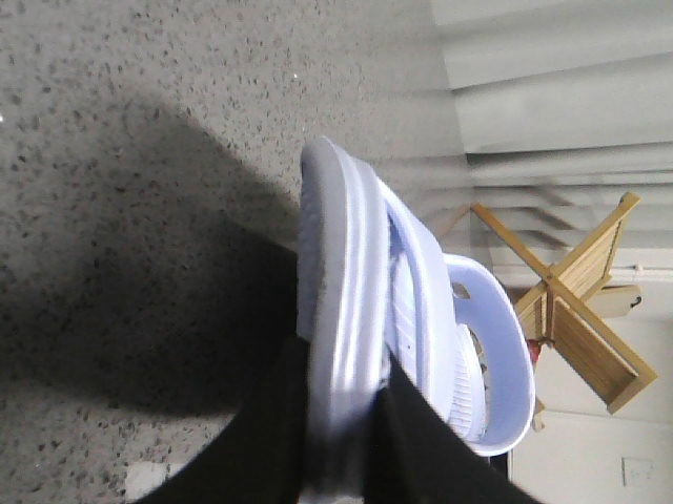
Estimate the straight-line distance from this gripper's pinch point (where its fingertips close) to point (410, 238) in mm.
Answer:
56

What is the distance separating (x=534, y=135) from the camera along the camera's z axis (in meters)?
0.82

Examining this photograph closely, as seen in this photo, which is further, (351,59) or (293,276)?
(351,59)

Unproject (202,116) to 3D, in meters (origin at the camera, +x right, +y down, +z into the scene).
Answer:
(-0.051, -0.043, 0.195)

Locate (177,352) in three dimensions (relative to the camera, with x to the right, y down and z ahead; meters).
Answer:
(-0.056, 0.042, 0.182)

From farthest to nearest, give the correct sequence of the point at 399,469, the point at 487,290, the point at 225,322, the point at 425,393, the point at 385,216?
1. the point at 487,290
2. the point at 225,322
3. the point at 425,393
4. the point at 385,216
5. the point at 399,469

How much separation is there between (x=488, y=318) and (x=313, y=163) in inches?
6.96

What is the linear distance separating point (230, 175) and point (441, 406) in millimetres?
123

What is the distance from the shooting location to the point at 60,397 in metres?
0.14

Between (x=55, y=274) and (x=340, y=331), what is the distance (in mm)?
87

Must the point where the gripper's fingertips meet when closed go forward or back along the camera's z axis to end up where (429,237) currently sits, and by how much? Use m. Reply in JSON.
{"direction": "forward", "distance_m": 0.053}

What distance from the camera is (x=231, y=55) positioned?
0.700ft

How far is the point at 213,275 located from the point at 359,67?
0.717 feet

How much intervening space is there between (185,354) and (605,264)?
46.47 inches

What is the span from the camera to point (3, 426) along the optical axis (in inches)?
4.84

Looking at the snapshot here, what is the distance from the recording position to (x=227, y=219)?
0.21 m

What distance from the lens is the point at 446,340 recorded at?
149 mm

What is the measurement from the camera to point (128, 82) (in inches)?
6.32

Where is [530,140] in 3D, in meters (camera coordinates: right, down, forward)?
(0.311, -0.146, 0.837)

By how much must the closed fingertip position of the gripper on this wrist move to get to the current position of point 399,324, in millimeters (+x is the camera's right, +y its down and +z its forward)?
(20, -3, 47)

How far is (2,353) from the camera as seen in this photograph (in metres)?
0.12

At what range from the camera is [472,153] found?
0.97 meters

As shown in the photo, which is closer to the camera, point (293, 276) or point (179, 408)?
point (179, 408)

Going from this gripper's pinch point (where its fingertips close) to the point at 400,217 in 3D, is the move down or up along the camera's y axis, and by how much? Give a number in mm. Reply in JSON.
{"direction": "up", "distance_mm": 37}

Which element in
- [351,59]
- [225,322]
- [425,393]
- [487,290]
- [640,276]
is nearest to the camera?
[425,393]

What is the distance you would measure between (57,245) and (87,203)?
15 mm
